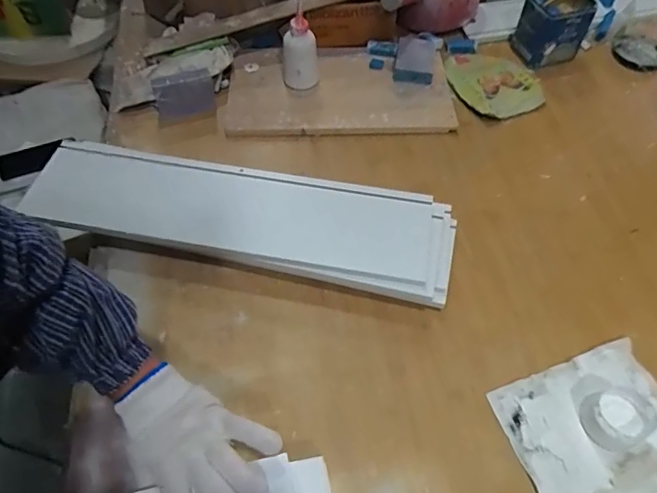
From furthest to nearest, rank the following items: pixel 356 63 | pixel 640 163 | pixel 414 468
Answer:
pixel 356 63
pixel 640 163
pixel 414 468

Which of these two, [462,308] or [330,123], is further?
[330,123]

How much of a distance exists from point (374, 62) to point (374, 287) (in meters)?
0.50

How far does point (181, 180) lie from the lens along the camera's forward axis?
0.74m

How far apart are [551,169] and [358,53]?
0.43m

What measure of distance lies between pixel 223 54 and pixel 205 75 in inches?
3.82

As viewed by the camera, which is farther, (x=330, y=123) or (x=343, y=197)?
(x=330, y=123)

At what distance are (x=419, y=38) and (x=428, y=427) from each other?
74.4cm

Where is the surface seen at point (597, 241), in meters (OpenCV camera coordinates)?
(0.402, -0.008, 0.748)

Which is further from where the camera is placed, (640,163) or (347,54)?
(347,54)

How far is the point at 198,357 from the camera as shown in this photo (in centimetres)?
62.7

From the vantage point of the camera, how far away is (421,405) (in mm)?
605

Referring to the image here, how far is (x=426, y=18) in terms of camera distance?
98.8 centimetres

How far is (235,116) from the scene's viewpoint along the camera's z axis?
885 millimetres

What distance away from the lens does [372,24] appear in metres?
0.97

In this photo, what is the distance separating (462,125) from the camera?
89.5cm

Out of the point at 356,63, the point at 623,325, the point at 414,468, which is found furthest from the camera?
the point at 356,63

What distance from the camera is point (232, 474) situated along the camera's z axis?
0.45 meters

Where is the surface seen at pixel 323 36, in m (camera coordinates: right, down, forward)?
(-0.011, -0.410, 0.978)

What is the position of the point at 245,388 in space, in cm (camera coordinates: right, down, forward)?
(-10.0, 17.2, 60.2)

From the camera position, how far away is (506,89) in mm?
943

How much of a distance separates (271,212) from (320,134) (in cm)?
22.0

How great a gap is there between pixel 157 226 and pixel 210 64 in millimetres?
339
